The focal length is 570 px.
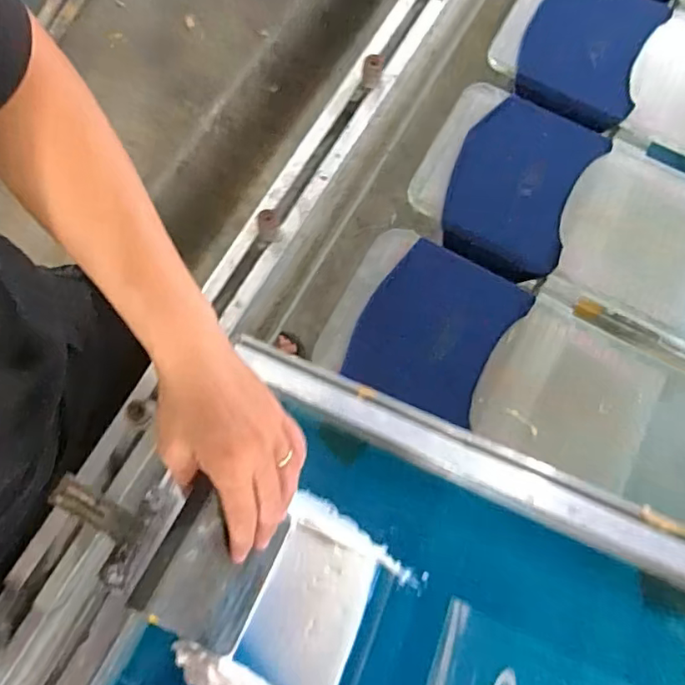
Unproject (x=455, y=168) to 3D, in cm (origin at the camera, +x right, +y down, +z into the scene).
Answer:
(12.7, -20.5, 66.7)

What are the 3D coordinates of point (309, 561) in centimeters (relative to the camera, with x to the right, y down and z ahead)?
(-3.0, 18.1, 49.0)

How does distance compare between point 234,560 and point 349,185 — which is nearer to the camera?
point 234,560

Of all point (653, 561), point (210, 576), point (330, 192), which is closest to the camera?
point (210, 576)

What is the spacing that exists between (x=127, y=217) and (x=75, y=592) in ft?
1.19

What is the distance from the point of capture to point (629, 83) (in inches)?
28.83

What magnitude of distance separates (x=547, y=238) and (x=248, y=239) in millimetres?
340

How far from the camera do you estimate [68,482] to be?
46.3cm

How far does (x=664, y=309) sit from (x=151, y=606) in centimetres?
58.4

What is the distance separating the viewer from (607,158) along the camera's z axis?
0.71 m

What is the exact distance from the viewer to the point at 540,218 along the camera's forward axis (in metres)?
0.68

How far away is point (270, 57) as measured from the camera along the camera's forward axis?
1.68 metres

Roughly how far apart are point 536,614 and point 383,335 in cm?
27.8

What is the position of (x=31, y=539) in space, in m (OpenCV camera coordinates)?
(-0.282, 0.177, 0.493)

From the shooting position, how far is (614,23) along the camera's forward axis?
75.5cm

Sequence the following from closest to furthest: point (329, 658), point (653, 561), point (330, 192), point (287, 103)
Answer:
point (329, 658) < point (653, 561) < point (330, 192) < point (287, 103)

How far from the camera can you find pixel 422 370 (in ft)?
2.02

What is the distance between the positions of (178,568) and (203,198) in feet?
4.45

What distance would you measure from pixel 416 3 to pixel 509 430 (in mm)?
539

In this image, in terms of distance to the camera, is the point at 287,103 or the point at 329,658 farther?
the point at 287,103

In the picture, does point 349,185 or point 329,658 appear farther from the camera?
point 349,185

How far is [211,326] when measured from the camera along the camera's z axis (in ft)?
1.31

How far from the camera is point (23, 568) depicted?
0.49m
